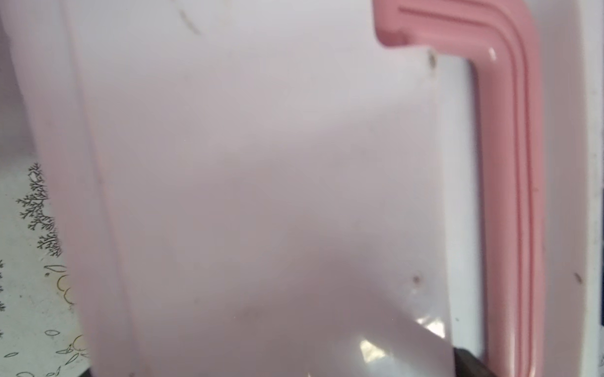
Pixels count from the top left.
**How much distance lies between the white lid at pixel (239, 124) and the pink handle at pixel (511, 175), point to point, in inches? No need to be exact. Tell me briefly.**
About 3in, straight-line.

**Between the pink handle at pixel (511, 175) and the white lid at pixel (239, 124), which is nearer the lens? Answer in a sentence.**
The white lid sits closer.

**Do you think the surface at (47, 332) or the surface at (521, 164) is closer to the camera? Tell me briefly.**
Should be the surface at (521, 164).

